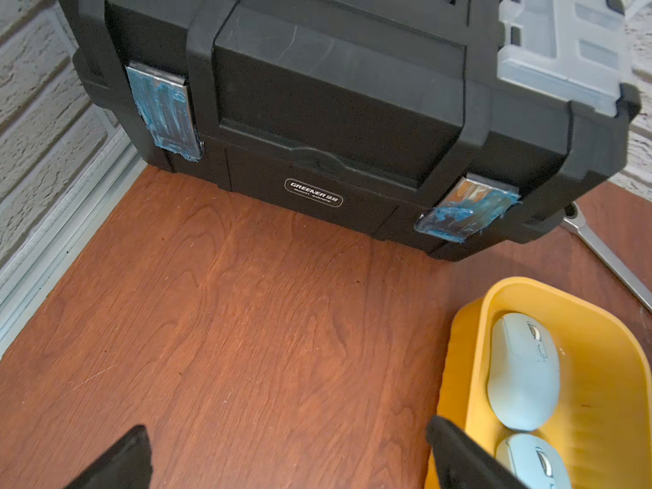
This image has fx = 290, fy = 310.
1. Would the hand remain short of the yellow box seen at (603, 342) following a 10 inches forward move along its axis?
no
2. what's the side-to-side gap from the fingers to the yellow box seen at (603, 342)
right 12.0 inches
